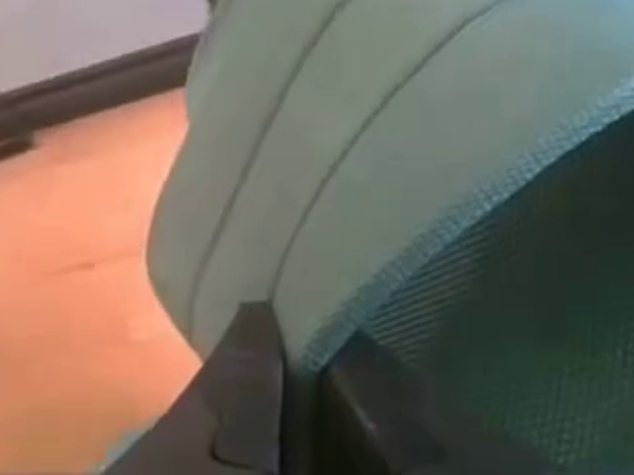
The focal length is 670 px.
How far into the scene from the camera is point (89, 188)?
372 mm

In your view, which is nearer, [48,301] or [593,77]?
[593,77]

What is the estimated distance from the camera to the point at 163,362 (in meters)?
0.33

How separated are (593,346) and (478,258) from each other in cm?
2.9

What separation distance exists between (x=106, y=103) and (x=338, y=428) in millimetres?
351

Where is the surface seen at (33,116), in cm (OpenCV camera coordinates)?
(-17.1, -7.3, 38.7)

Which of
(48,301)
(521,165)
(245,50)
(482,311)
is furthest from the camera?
(48,301)

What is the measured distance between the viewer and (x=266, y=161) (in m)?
0.11

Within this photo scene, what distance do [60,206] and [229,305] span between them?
291mm

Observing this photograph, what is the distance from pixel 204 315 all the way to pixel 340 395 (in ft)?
0.16

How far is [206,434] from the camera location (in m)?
0.06

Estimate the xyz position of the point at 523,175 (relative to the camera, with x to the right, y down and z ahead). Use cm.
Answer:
(2.3, -0.7, 8.0)

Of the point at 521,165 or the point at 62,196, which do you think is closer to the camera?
the point at 521,165

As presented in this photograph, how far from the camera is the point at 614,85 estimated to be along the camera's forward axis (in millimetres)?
78

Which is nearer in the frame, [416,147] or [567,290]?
[416,147]

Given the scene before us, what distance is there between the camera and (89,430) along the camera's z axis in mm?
319

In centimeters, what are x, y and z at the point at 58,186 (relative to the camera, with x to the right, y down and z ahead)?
(-15.1, -3.0, 37.7)

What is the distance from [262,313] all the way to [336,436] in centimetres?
2.2

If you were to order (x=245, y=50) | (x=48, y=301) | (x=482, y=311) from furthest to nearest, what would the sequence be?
(x=48, y=301)
(x=482, y=311)
(x=245, y=50)

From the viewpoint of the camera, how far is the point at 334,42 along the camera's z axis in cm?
11.1

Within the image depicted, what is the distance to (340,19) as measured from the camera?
0.11 m

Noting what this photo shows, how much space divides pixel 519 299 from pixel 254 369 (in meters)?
0.09

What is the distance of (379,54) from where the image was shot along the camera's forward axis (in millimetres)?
103
